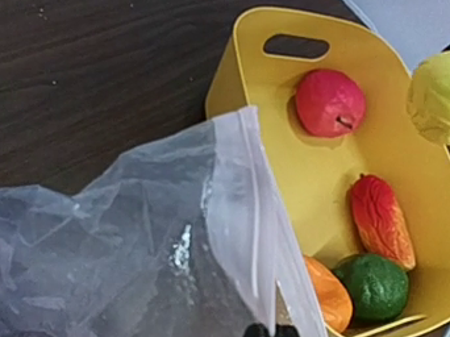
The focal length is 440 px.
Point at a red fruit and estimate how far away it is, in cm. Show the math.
Location: (329, 100)
Edge pixels: (295, 103), (365, 103)
Size in the image = 365 - 295 = 70 px
Actual size ≈ 7.9 cm
Depth = focal length * actual size / size in the image = 440 * 7.9 / 70 = 49.7 cm
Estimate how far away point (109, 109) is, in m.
0.412
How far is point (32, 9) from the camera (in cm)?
43.2
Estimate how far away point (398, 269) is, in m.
0.380
